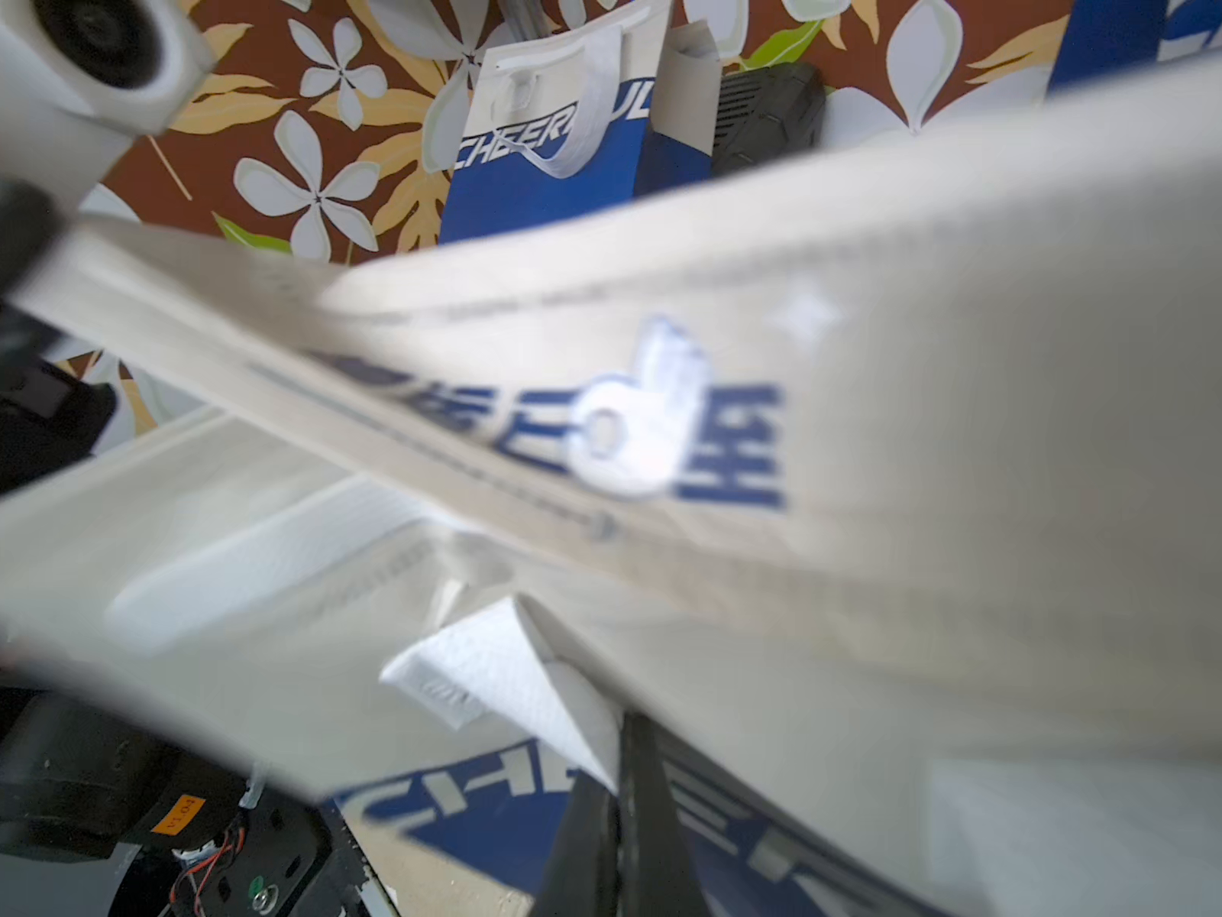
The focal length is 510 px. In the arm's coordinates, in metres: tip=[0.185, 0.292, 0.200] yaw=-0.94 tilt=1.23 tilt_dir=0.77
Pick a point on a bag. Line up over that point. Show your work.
Bag: pixel (547, 163)
Going straight down, the gripper lands at: (615, 750)
Error right in the image ≈ -0.060 m
Error up in the image ≈ 0.364 m
Image right, in the arm's axes = (cos(yaw), sin(yaw)) = (cos(-0.94), sin(-0.94)) = (0.590, -0.808)
Image up, in the arm's axes = (-sin(yaw), cos(yaw)) = (0.808, 0.590)
Move = error right · image right + error up · image up = -0.060 · (0.590, -0.808) + 0.364 · (0.808, 0.590) = (0.259, 0.263) m
Target = tip + move = (0.185, 0.292) + (0.259, 0.263) = (0.444, 0.555) m
Length of the move = √(0.259² + 0.263²) = 0.369 m
Lined up before moving (within 0.02 m)? 0.369 ≥ 0.02, so no
